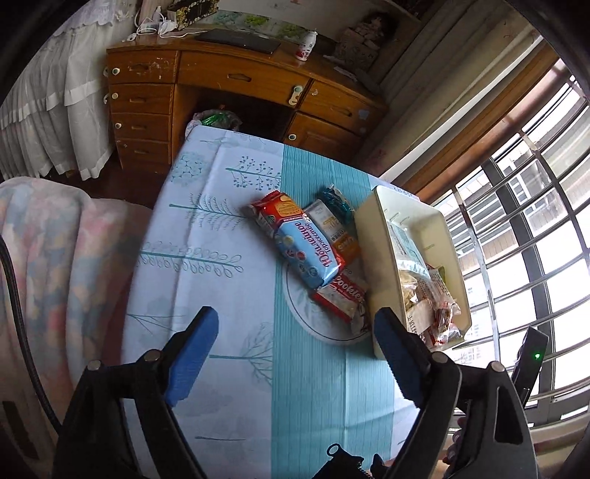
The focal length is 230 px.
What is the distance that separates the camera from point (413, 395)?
67 millimetres

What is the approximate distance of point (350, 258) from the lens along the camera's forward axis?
0.40 m

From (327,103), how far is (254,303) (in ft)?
2.64

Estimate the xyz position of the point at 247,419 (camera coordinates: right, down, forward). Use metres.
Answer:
(-0.062, 0.228, 0.238)

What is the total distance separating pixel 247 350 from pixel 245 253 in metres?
0.14

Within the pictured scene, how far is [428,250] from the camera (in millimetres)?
515

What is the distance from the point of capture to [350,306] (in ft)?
1.12

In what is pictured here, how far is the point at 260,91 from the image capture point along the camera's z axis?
700 millimetres

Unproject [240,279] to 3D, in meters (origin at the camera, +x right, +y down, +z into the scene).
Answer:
(-0.076, 0.043, 0.321)

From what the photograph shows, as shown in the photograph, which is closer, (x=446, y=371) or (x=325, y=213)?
(x=446, y=371)

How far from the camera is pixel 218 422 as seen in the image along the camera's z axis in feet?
0.73

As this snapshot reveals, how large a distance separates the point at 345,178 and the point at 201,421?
1.813 feet

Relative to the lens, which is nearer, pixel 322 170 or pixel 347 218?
pixel 347 218

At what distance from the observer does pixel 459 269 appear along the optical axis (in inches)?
16.57

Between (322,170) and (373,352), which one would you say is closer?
(373,352)

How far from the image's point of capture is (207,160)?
0.39 m

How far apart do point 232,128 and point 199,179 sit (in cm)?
91.9

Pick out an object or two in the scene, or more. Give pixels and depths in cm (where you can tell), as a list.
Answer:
- barred window (535, 221)
- white-and-orange packet (332, 228): 40.2 cm
- flowered quilt (55, 276)
- teal packet (336, 199): 43.5 cm
- blue biscuit pack (308, 251): 33.7 cm
- cream bin (369, 236): 40.1 cm
